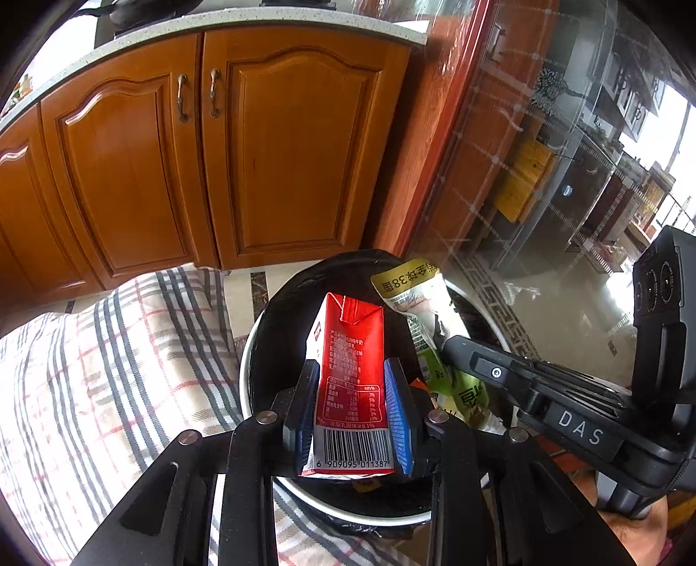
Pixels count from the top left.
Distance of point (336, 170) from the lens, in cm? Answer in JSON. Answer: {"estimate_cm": 60.6}
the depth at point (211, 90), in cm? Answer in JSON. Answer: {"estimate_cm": 35.3}
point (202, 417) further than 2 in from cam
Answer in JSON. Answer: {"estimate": true}
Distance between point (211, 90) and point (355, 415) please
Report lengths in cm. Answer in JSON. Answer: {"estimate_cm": 57.5}
